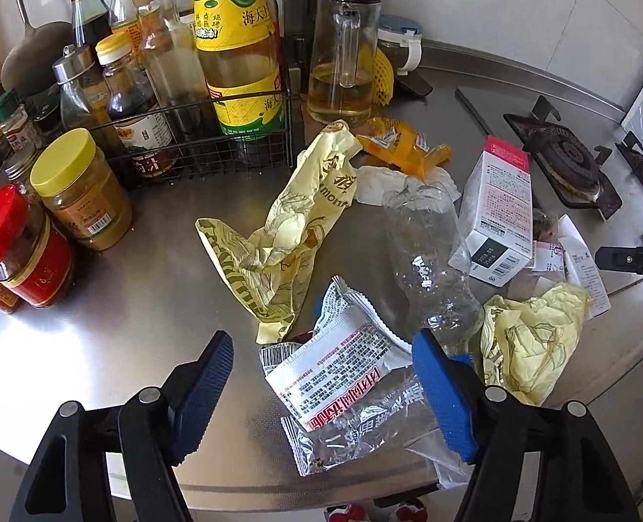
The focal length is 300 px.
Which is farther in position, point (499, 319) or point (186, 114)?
point (186, 114)

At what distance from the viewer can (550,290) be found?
0.20 metres

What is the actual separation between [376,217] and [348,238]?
3.7 centimetres

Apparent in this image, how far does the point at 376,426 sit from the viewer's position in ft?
0.57

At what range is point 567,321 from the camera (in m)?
0.17

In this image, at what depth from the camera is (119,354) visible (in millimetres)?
208

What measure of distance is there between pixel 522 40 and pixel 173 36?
0.65 m

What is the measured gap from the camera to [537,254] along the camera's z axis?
223 millimetres

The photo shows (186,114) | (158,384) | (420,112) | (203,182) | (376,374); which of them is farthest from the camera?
(420,112)

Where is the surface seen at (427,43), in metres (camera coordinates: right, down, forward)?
(0.193, -0.400, 0.428)

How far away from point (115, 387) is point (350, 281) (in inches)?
8.73

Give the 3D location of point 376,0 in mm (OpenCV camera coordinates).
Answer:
(52, -249, 208)

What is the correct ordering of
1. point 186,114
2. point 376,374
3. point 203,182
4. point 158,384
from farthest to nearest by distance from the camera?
point 203,182
point 186,114
point 158,384
point 376,374

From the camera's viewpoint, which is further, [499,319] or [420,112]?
[420,112]

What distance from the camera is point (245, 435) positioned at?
18.8 cm

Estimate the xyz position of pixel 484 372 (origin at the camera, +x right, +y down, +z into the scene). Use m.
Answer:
(0.128, 0.089, 0.204)

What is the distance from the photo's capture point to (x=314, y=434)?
17.8 centimetres

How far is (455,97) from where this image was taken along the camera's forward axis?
41.4 centimetres

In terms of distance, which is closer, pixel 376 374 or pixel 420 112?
pixel 376 374

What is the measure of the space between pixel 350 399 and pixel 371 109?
34.4cm

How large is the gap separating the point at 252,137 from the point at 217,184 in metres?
0.06

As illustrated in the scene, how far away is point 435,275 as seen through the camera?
19.8 centimetres

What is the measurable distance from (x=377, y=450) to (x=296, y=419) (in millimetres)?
68
